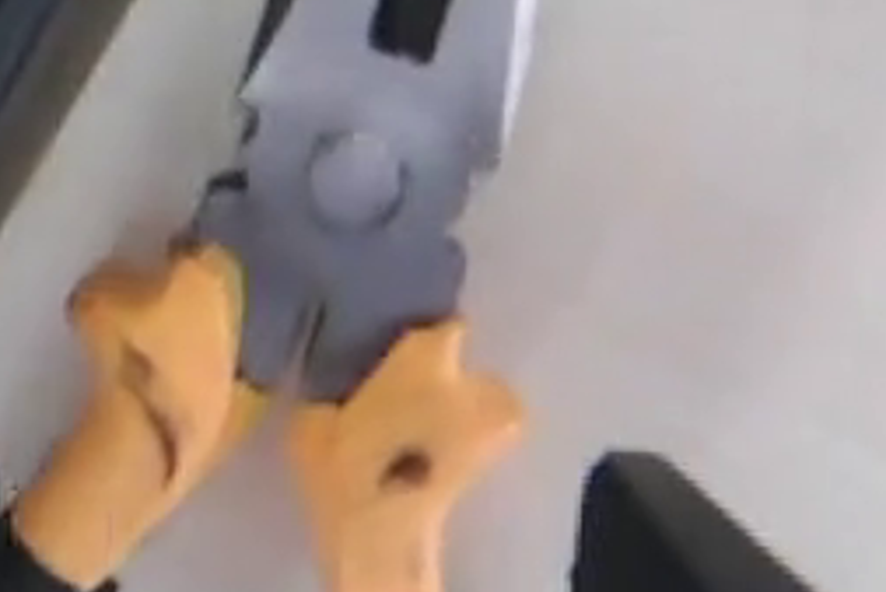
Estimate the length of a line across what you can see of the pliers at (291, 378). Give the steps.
Actual span ~ 4.4 cm
Edge pixels: (77, 330), (521, 430)
Span in the image = sqrt((521 - 77)**2 + (430 - 330)**2) = 455 px
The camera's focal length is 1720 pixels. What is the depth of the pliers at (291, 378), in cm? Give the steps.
Distance from the camera = focal length * actual span / span in the image = 1720 * 4.4 / 455 = 16.6 cm
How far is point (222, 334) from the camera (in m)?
0.16
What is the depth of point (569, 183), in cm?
17.9
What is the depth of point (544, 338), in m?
0.18
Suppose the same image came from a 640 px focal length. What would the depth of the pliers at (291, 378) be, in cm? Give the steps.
Distance from the camera = focal length * actual span / span in the image = 640 * 4.4 / 455 = 6.2 cm
